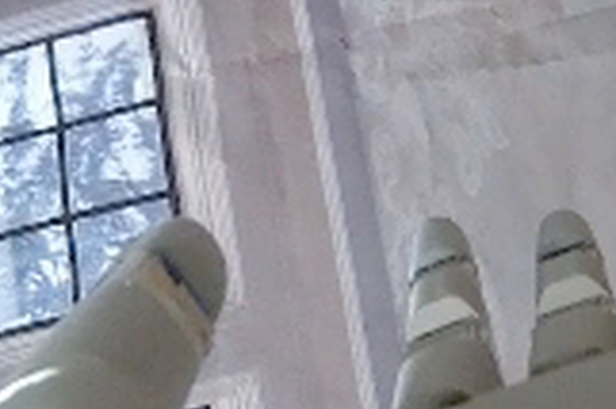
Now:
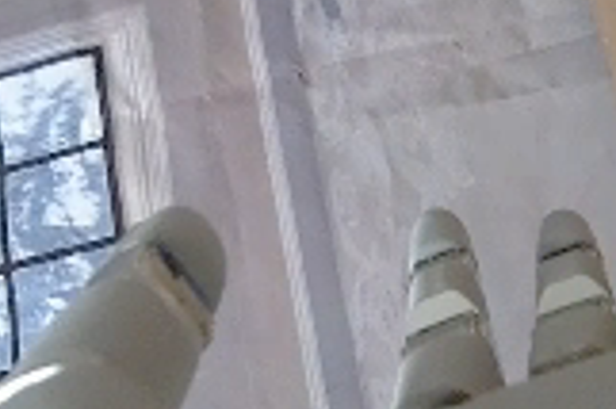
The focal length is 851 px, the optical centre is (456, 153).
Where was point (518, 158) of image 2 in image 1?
[550, 121]
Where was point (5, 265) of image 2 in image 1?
[65, 216]
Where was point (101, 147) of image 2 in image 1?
[154, 105]
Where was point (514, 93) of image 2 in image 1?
[547, 58]
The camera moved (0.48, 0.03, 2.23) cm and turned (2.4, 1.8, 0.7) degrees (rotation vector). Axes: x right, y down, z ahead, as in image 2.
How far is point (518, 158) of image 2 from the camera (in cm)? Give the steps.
Match in image 1: (550, 121)
Lens distortion: small
Without the rotation = (550, 121) rotated by (-2.4, -1.8, -0.7) degrees = (523, 156)
Parallax in x = 523 - 518 = 5 px, too small to triangulate
Depth by eye ≈ 49.5 cm
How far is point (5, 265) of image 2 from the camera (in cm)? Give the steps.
Match in image 1: (65, 216)
Lens distortion: small, but non-square pixels can throw off triangulation
Depth by eye ≈ 49.1 cm
